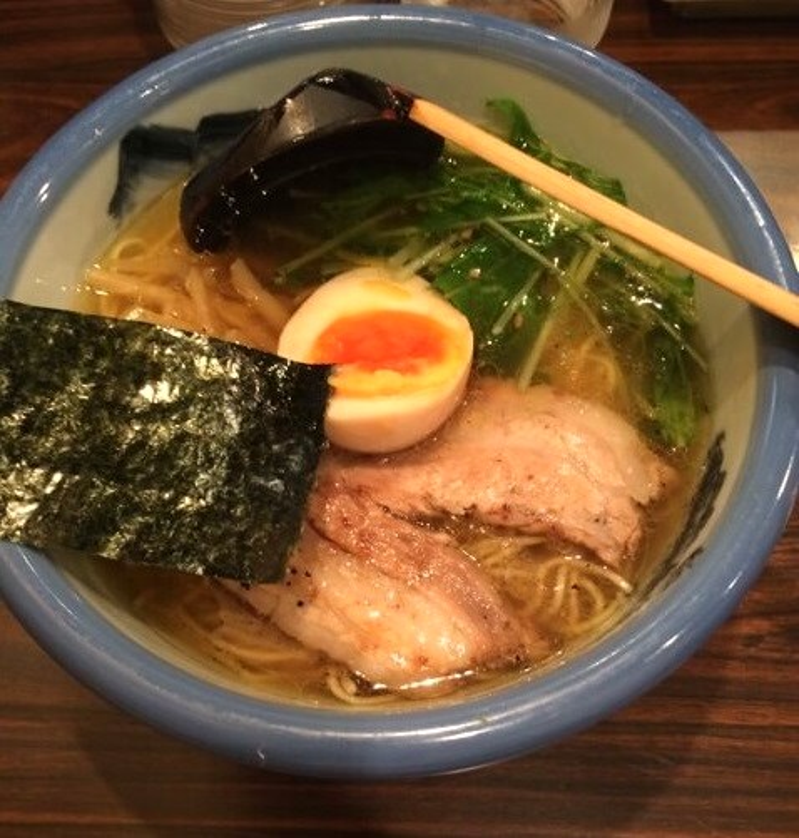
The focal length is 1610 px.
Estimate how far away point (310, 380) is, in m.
0.36
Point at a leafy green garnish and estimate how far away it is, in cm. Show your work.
Location: (515, 266)
Edge pixels: (308, 183), (702, 360)
Size in the image = √((702 - 308)² + (360 - 183)²) = 432 px
Actual size ≈ 11.1 cm
Depth = focal length × actual size / size in the image = 1610 × 11.1 / 432 = 41.4 cm
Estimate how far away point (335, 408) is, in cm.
37.2
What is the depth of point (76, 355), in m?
0.36
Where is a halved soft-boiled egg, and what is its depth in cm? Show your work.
Location: (383, 357)
Edge pixels: (331, 280), (432, 432)
Size in the image = √((432 - 331)² + (432 - 280)²) = 182 px
Actual size ≈ 4.4 cm
Depth = focal length × actual size / size in the image = 1610 × 4.4 / 182 = 38.9 cm
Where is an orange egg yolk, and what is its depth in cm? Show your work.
Location: (383, 342)
Edge pixels: (315, 343), (450, 340)
Size in the image = √((450 - 315)² + (343 - 340)²) = 135 px
Actual size ≈ 3.3 cm
Depth = focal length × actual size / size in the image = 1610 × 3.3 / 135 = 39.4 cm
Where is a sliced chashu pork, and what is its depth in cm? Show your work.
Location: (524, 469)
Edge pixels: (326, 459), (671, 475)
Size in the image = √((671 - 326)² + (475 - 459)²) = 345 px
Actual size ≈ 8.2 cm
Depth = focal length × actual size / size in the image = 1610 × 8.2 / 345 = 38.3 cm
